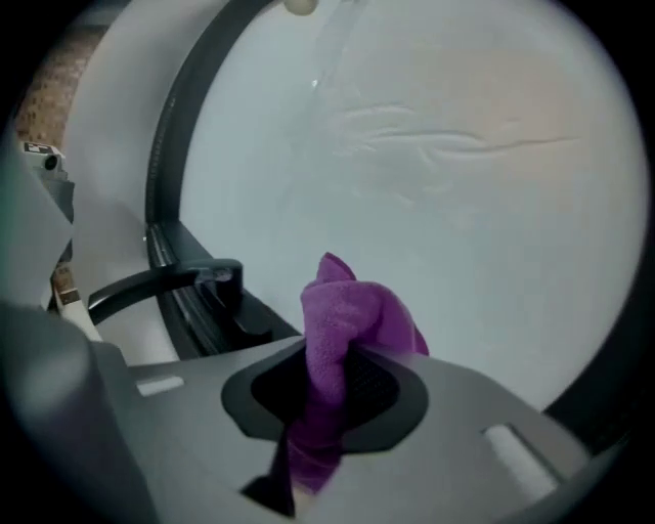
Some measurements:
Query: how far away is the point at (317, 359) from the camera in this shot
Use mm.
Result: ~79 millimetres
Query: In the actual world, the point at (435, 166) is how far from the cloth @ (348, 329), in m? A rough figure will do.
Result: ~0.13 metres
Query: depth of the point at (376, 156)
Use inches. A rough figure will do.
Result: ~4 inches
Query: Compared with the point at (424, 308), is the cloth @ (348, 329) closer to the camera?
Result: yes
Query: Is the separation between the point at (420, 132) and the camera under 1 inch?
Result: no
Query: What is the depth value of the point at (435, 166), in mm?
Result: ~88 millimetres
